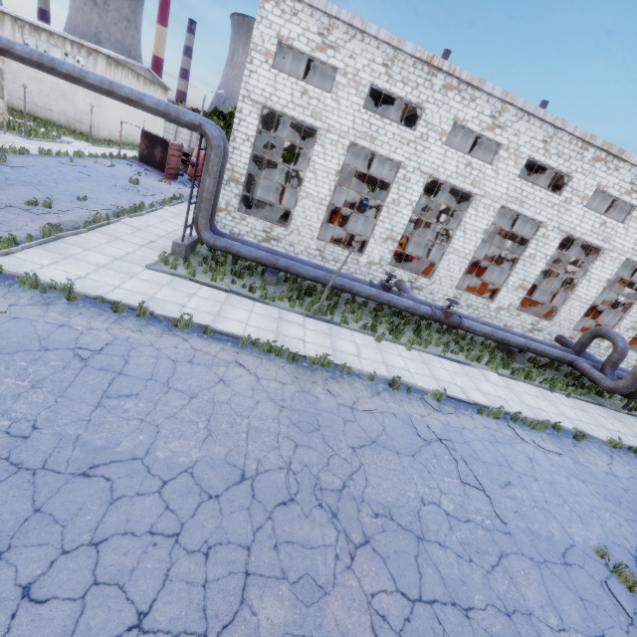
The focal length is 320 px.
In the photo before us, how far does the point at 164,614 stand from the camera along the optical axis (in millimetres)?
3721

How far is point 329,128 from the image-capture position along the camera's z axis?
51.2 feet

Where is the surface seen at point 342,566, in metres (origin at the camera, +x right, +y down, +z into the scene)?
(0.37, 3.79, 4.86)

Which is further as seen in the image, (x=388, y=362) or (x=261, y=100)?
(x=261, y=100)

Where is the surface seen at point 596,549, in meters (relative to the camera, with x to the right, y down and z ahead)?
(5.99, 4.98, 6.86)

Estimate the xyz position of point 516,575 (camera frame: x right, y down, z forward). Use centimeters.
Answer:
(357, 465, 575)

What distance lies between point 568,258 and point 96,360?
46.5 m

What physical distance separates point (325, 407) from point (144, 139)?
33.7 metres

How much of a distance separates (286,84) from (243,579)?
17802mm

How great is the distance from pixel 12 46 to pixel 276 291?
11.7 metres

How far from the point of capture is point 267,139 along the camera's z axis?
2656 cm

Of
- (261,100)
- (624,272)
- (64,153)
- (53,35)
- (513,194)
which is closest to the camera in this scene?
(261,100)

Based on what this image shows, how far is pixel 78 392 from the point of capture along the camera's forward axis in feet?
19.5

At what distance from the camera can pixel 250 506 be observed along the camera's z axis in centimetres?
519

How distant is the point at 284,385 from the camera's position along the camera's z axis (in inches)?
325

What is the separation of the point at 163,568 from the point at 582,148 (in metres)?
23.3

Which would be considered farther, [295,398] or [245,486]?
[295,398]

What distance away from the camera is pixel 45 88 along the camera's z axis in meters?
31.4

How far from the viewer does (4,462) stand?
4523 mm

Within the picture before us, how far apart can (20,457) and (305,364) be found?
6283 mm

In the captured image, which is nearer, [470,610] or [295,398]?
[470,610]

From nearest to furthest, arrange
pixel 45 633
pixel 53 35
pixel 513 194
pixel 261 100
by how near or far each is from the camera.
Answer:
pixel 45 633, pixel 261 100, pixel 513 194, pixel 53 35

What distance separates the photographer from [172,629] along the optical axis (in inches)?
143
